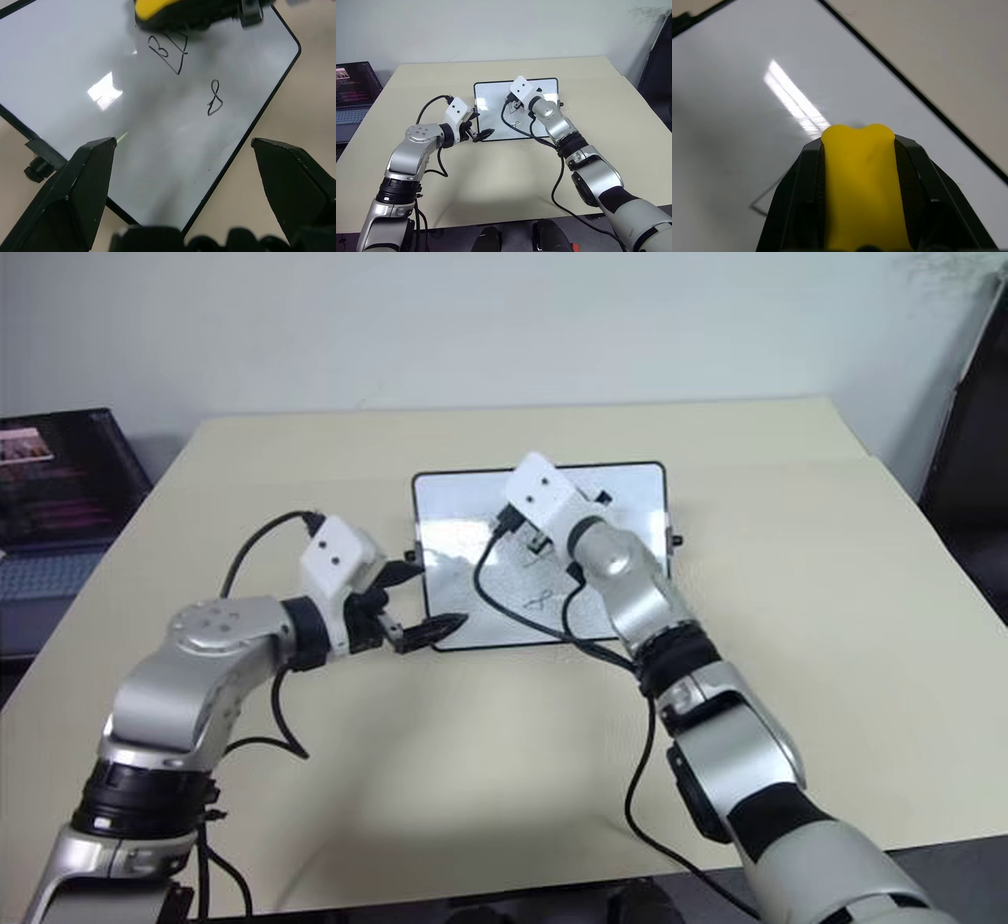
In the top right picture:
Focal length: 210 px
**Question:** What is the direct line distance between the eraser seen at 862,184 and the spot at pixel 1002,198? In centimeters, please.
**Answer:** ~7.7 centimeters

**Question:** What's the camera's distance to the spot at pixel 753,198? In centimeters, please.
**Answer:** ~9.8 centimeters

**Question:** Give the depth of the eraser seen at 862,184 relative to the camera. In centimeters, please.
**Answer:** ~8.1 centimeters

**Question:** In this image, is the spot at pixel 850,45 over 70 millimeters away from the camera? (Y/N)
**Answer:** Y

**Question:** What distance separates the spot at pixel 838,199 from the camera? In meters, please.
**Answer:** ~0.078 meters

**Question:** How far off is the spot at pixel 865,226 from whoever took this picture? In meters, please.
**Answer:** ~0.072 meters

